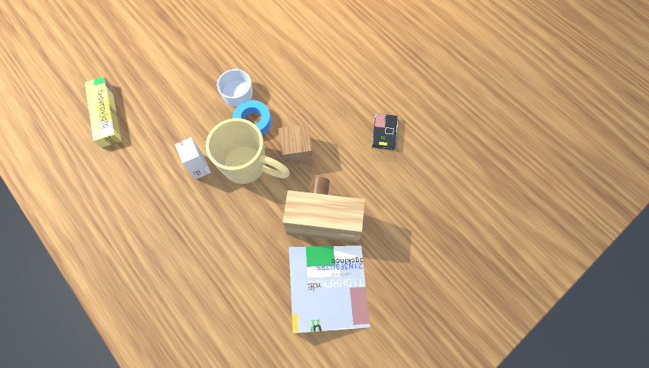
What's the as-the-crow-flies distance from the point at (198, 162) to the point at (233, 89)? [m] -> approximately 0.155 m
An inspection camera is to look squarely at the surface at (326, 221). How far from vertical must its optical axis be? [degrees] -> approximately 0°
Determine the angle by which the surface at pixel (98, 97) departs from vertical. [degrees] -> approximately 90°
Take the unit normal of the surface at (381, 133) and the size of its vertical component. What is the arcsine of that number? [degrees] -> approximately 90°
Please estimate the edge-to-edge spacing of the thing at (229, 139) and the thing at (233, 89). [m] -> approximately 0.063 m
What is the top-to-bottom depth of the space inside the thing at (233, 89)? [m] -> approximately 0.024 m
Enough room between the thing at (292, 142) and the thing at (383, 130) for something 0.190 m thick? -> no
